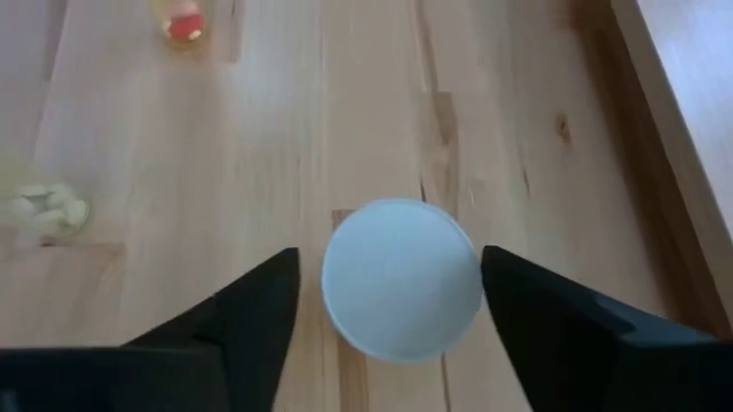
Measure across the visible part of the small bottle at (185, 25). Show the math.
Physical span ≈ 2.4 cm
Opposite edges: (158, 25), (206, 25)
Apparent span = 206 - 158 = 48 px
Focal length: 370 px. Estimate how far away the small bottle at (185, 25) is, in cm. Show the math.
Distance = focal length * physical span / apparent span = 370 * 2.4 / 48 = 18.5 cm
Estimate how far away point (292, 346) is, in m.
0.152
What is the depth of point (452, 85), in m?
0.203
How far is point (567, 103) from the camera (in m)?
0.209
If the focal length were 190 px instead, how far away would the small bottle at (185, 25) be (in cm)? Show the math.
Distance = focal length * physical span / apparent span = 190 * 2.4 / 48 = 9.5 cm
